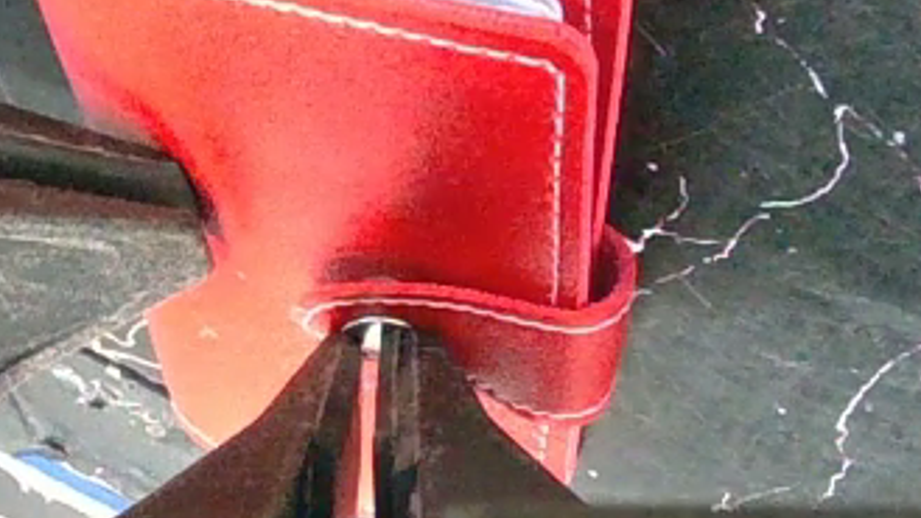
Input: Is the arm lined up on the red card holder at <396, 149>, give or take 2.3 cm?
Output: No.
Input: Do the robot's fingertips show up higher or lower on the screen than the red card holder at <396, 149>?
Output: Lower.
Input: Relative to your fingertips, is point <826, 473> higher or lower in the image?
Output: Lower.
